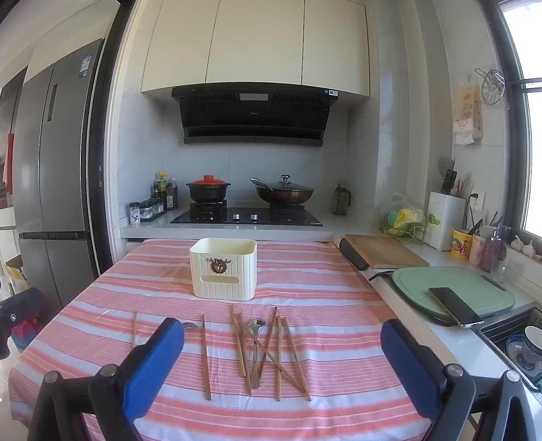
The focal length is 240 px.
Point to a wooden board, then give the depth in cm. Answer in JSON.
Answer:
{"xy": [383, 250], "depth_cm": 75.1}

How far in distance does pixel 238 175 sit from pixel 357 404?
4.715 feet

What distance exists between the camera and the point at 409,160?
41.36 inches

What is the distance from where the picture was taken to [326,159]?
5.034 ft

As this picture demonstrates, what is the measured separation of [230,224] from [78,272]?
0.91 metres

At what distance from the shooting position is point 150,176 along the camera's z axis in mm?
1327

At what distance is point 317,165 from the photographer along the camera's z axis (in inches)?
60.64

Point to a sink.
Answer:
(530, 349)

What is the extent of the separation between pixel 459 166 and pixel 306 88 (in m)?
0.85

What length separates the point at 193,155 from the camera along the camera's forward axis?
1.49 meters

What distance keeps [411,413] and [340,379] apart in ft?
0.46

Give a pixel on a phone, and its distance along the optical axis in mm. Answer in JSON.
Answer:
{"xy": [455, 302], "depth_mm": 387}

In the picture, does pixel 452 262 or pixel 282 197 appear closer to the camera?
pixel 452 262

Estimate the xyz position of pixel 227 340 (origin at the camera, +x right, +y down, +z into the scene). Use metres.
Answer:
(-0.087, 0.229, 0.416)

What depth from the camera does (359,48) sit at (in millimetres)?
1036

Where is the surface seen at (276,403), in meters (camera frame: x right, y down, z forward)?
(0.005, 0.261, 0.272)

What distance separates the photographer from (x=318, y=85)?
108.7 centimetres

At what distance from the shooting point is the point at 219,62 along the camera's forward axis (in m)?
1.03

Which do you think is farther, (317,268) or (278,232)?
(278,232)

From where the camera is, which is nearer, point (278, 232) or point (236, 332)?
point (236, 332)
